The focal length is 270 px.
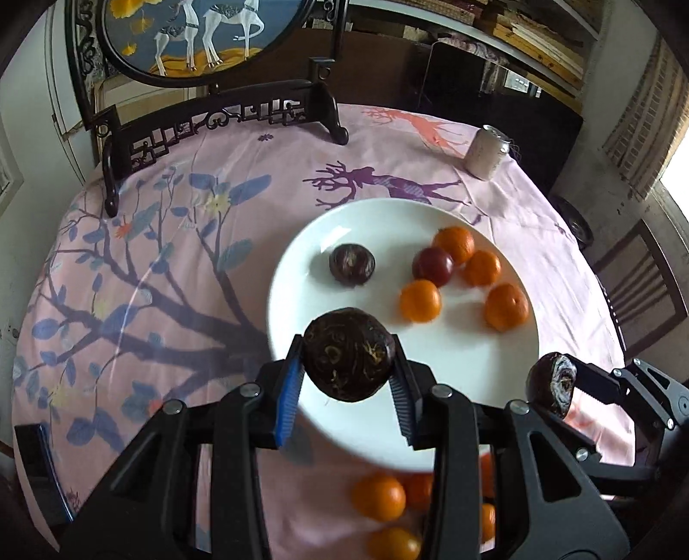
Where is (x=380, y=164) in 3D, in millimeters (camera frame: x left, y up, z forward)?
(-53, 162, 369)

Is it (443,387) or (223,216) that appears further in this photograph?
(223,216)

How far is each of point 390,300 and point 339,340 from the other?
0.469 feet

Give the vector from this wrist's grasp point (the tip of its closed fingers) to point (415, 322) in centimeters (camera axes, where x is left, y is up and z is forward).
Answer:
(-6.0, -0.6, 8.4)

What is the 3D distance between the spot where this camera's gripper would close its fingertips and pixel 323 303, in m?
0.094

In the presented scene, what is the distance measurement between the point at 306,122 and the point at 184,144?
0.216 m

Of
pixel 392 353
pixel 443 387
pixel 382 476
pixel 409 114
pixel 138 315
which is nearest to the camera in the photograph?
pixel 443 387

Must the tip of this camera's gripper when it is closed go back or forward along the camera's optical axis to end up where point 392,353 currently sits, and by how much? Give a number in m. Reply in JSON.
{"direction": "back", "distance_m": 0.030}

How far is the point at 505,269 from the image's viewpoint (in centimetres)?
24.9

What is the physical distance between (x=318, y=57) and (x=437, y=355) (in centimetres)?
43.9

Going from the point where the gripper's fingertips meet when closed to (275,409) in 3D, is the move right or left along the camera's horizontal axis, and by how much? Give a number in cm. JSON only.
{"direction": "left", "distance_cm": 2.1}

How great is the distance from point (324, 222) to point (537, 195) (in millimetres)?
450

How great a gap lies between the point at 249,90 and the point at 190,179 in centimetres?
15.9

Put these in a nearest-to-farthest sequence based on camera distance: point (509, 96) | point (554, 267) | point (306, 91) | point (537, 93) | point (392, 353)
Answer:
point (392, 353), point (554, 267), point (306, 91), point (537, 93), point (509, 96)

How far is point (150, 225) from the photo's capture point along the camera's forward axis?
25.2 cm

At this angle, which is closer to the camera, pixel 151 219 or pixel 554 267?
pixel 151 219

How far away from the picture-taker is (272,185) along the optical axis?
0.303 metres

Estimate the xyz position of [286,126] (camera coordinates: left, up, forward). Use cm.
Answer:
(10.0, 25.3, 40.0)

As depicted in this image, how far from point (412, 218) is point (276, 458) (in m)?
0.261

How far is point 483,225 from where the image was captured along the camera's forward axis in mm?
317

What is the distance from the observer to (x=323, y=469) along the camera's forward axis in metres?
0.155

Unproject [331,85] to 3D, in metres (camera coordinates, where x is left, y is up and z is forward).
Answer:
(0.052, 0.747, 0.861)

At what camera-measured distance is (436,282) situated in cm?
22.5

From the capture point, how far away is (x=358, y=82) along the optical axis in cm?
85.6

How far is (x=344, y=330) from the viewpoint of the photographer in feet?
0.334

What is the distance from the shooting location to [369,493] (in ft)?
0.421

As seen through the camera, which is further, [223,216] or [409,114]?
[409,114]
